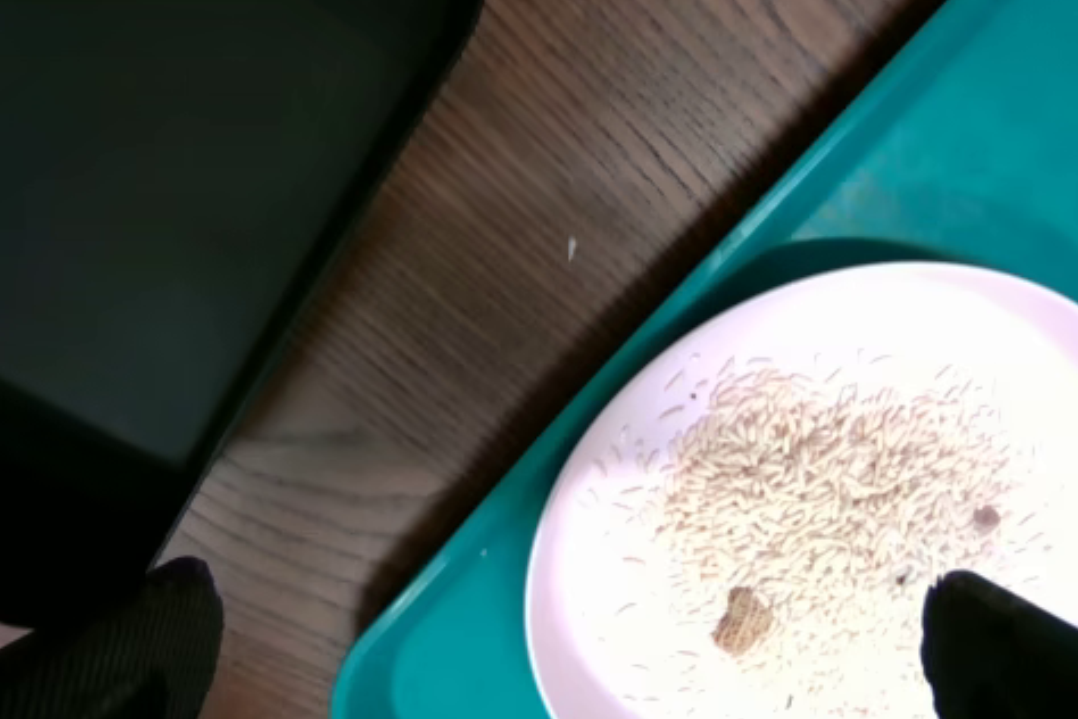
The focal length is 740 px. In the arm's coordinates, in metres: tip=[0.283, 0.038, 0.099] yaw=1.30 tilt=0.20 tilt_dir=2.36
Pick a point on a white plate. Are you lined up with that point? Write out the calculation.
White plate: pixel (924, 312)
Spot straight below the gripper: (533, 351)
Error right in the image ≈ 0.101 m
Error up in the image ≈ 0.013 m
Image right, in the arm's axes = (cos(yaw), sin(yaw)) = (cos(1.30), sin(1.30)) = (0.267, 0.964)
Image up, in the arm's axes = (-sin(yaw), cos(yaw)) = (-0.964, 0.267)
Move = error right * image right + error up * image up = 0.101 * (0.267, 0.964) + 0.013 * (-0.964, 0.267) = (0.014, 0.101) m
Goal = tip + move = (0.283, 0.038) + (0.014, 0.101) = (0.297, 0.139) m
Distance to move = sqrt(0.014^2 + 0.101^2) = 0.102 m
Lined up (within 0.02 m)? 0.102 >= 0.02, so no
